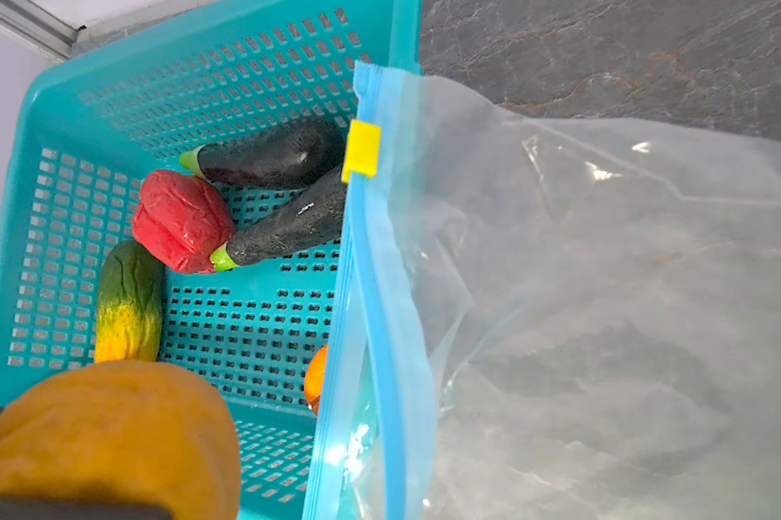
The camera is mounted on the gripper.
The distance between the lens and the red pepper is 34.6 cm.
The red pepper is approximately 7.0 cm in width.
